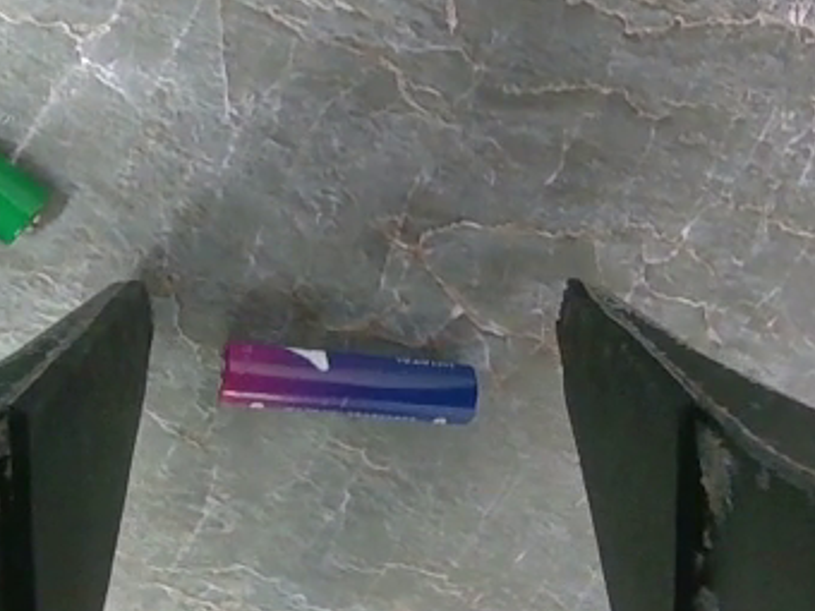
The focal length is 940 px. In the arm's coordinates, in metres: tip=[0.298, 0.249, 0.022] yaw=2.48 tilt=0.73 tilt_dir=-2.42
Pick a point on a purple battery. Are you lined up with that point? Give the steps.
Purple battery: pixel (264, 377)
Where the gripper would land, going straight down: (341, 287)
Offset right in the image: about -0.014 m
Offset up in the image: about -0.012 m
Image right, in the arm's axes = (cos(yaw), sin(yaw)) = (cos(2.48), sin(2.48)) = (-0.789, 0.614)
Image up, in the arm's axes = (-sin(yaw), cos(yaw)) = (-0.614, -0.789)
Move = offset right * image right + offset up * image up = -0.014 * (-0.789, 0.614) + (-0.012) * (-0.614, -0.789) = (0.018, 0.001) m
Target = tip + move = (0.298, 0.249) + (0.018, 0.001) = (0.316, 0.250) m
Distance to move = sqrt(0.018^2 + 0.001^2) = 0.018 m
Lined up (within 0.02 m)? 0.018 < 0.02, so yes
